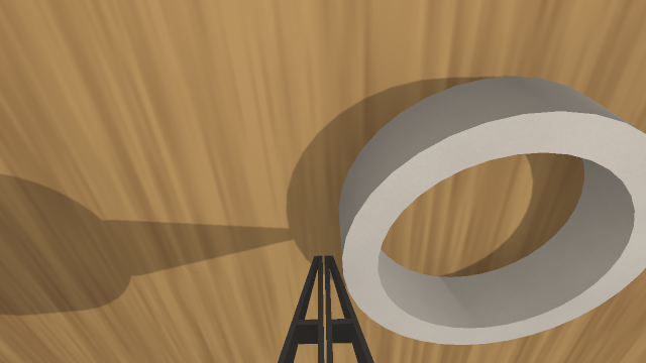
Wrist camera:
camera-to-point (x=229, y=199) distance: 12.9 cm
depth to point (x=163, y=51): 9.9 cm
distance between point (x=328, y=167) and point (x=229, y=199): 3.7 cm
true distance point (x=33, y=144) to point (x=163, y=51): 5.6 cm
